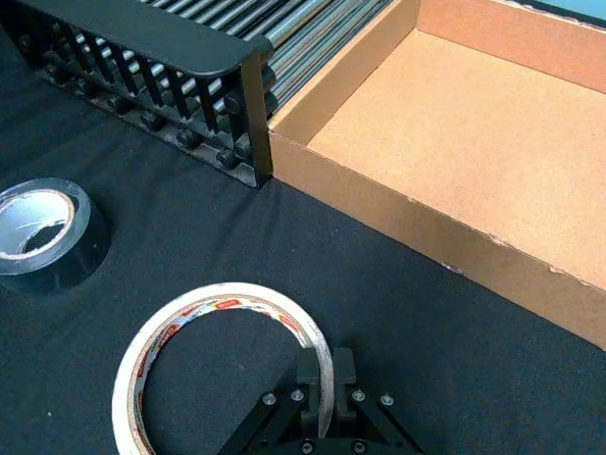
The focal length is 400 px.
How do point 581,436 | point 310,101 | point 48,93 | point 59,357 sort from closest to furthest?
point 581,436
point 59,357
point 310,101
point 48,93

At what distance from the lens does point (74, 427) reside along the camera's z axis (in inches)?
6.66

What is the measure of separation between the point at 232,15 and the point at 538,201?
0.881 feet

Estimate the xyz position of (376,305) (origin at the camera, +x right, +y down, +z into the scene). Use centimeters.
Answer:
(3.7, 3.9, 19.7)

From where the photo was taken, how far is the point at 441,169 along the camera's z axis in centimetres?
24.6

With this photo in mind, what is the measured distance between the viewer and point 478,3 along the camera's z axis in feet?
0.96

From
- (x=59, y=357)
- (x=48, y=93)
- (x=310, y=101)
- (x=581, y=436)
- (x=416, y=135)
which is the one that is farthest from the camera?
(x=48, y=93)

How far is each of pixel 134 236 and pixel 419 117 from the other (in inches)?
7.74

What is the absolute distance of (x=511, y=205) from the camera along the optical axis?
229 millimetres

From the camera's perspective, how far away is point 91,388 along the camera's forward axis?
0.18m

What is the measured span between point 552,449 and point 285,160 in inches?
7.23

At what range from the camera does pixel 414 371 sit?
17.8 centimetres

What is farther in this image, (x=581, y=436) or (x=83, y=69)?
(x=83, y=69)

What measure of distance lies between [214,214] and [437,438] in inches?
6.22

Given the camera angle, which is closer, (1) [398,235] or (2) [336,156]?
(1) [398,235]

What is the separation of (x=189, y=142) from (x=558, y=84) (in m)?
0.27

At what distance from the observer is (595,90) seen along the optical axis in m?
0.28

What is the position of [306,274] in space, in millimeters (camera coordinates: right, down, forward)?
(2, 25, 208)

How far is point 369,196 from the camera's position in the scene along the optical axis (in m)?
0.20

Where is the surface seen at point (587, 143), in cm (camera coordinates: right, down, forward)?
(18.4, -5.5, 25.6)

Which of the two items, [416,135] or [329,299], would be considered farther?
[416,135]

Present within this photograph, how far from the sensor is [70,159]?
0.26m

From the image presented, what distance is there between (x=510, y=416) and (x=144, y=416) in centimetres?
15.7
